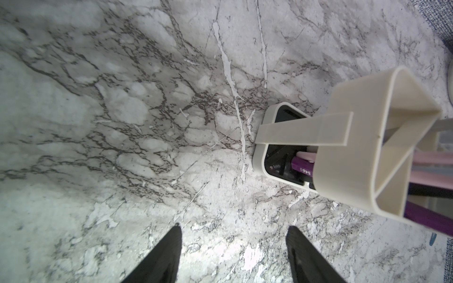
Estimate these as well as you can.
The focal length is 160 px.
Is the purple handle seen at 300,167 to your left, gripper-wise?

No

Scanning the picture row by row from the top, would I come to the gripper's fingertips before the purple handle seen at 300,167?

No

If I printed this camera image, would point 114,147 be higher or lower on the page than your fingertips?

Higher

